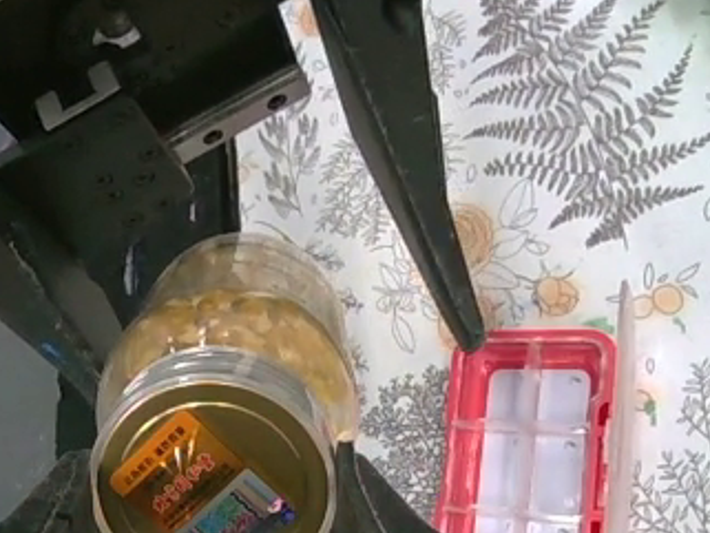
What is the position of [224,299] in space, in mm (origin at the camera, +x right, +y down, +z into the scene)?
(-26, 7, 172)

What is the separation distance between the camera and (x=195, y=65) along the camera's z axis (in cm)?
22.3

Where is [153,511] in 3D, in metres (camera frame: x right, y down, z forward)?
(-0.026, 0.032, 0.108)

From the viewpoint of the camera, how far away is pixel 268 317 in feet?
0.535

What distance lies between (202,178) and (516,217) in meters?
0.191

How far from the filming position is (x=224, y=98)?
236 millimetres

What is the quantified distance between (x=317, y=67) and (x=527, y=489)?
0.864 ft

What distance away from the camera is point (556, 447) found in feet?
1.177

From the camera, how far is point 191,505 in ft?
0.431

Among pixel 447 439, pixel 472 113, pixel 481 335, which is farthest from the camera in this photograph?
pixel 472 113

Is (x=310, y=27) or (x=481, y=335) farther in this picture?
(x=310, y=27)

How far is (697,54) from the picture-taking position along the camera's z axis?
405mm

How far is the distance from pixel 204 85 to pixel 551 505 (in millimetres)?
221

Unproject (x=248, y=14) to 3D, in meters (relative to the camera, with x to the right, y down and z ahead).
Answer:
(-0.024, -0.057, 0.201)

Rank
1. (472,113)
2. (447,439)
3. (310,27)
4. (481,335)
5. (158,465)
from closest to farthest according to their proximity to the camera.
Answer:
(158,465) < (481,335) < (447,439) < (472,113) < (310,27)

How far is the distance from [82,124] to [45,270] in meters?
0.037

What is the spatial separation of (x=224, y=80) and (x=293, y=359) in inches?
4.12

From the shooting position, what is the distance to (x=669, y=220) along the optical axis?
15.01 inches

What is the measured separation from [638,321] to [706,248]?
0.126 ft

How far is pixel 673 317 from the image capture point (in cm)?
36.5

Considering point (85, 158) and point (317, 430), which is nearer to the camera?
point (317, 430)

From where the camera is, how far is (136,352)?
16.0cm

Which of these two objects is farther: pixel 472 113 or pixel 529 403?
pixel 472 113
